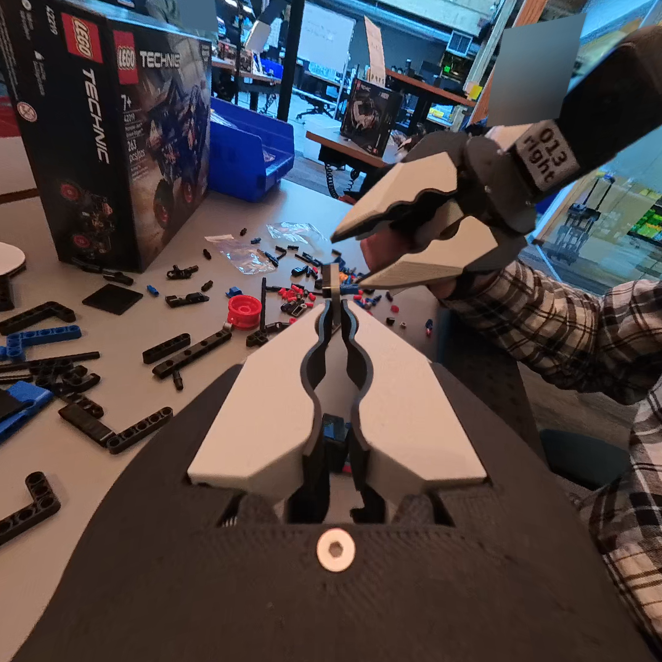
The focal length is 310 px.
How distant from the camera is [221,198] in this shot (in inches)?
20.38

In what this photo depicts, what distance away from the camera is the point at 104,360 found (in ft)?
0.767

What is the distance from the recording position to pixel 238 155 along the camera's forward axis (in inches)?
19.22

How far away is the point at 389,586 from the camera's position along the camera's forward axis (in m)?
0.044

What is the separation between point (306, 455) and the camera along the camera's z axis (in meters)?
0.069

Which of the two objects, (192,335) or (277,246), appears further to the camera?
(277,246)

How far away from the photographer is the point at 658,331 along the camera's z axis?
0.294 meters

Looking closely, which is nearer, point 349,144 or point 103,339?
point 103,339

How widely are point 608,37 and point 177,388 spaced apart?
6.520m

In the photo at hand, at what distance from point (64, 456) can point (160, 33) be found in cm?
33.5

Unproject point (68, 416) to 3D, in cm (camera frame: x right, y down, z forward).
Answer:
(-15.8, 5.2, 19.0)

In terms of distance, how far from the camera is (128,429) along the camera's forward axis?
19.2 cm

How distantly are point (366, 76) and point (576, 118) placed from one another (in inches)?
81.86

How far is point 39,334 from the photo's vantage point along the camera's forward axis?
22.7 cm

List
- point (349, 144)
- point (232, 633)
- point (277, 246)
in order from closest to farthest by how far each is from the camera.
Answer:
1. point (232, 633)
2. point (277, 246)
3. point (349, 144)

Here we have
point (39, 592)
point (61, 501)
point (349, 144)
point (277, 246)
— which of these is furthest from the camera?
point (349, 144)

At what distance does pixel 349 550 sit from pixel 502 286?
1.101 feet

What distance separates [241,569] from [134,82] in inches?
13.09

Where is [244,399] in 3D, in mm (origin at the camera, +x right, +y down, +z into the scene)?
(-23, 18, 83)

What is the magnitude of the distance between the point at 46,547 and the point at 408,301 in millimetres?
397

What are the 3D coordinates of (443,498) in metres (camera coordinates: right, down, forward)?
(0.022, 0.033, 0.059)

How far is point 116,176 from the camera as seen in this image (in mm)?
260
